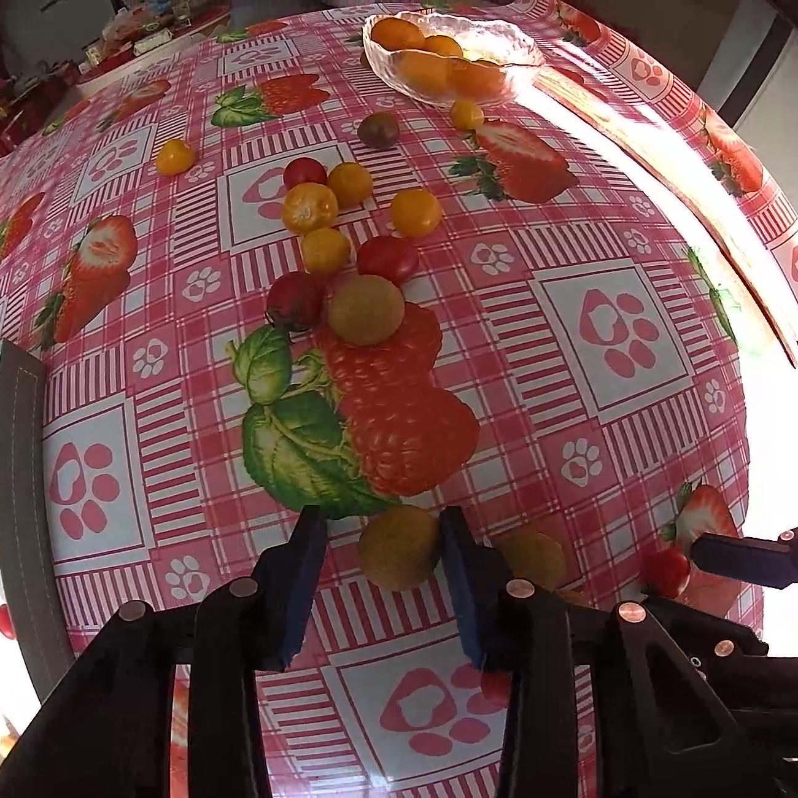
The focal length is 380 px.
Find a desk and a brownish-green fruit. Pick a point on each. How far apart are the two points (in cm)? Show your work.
Desk: pixel (593, 381), depth ≈ 14.0 cm
Brownish-green fruit: pixel (399, 546), depth ≈ 10.9 cm
Gap in the image plane ≈ 9.9 cm
Depth gap = 14.0 - 10.9 = 3.1 cm
Straight-line distance = sqrt(gap in the image plane^2 + depth gap^2) = sqrt(9.9^2 + 3.1^2) = 10.4 cm
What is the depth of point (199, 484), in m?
0.130
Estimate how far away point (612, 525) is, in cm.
12.6
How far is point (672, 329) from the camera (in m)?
0.147
